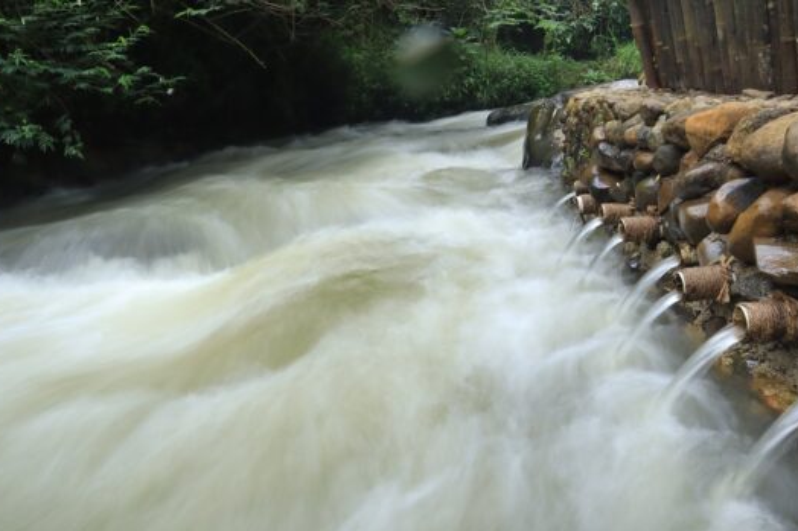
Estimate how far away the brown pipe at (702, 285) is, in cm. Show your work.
Endpoints: (675, 279), (730, 279)
Real size ≈ 23.5 cm
Apparent size = 730 - 675 = 55 px
Focal length ≈ 600 px
Depth = focal length · real size / apparent size = 600 · 23.5 / 55 = 256.4 cm
